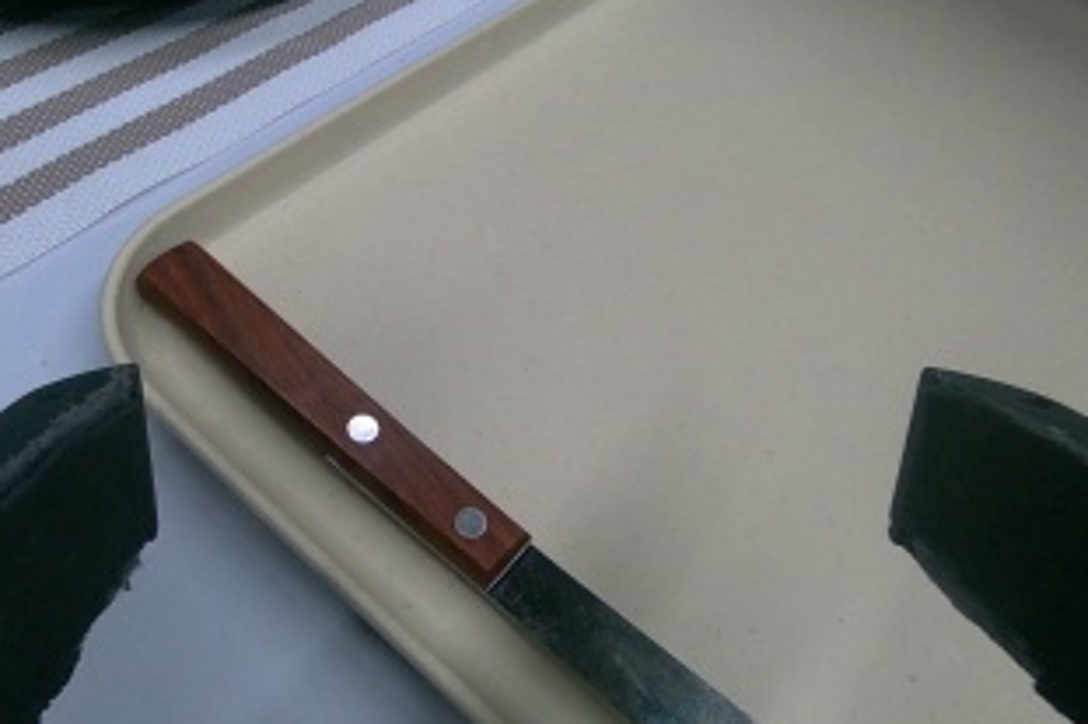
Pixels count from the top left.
(1) From this photo, how wide is the wooden handle @ (400, 473) (centimeters)? Return JSON.
Solution: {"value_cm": 1.3}
(2) Which one is deeper in the image, the knife @ (669, 701) or the tray @ (795, 173)? Return JSON.
Solution: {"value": "tray"}
